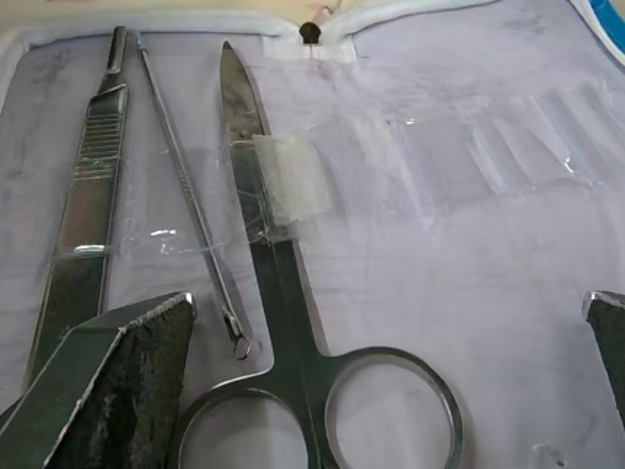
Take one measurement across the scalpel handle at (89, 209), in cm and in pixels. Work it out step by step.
True span: about 1.0 cm
Edge pixels: (65, 204), (112, 215)
Span in pixels = sqrt((112 - 65)^2 + (215 - 204)^2) = 48 px
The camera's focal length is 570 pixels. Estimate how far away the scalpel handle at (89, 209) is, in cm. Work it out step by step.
Distance = focal length * true span / span in pixels = 570 * 1.0 / 48 = 11.9 cm
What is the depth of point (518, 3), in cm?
18.0
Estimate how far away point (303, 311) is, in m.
0.105
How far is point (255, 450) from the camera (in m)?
0.091
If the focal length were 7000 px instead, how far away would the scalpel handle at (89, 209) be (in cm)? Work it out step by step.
Distance = focal length * true span / span in pixels = 7000 * 1.0 / 48 = 145.8 cm
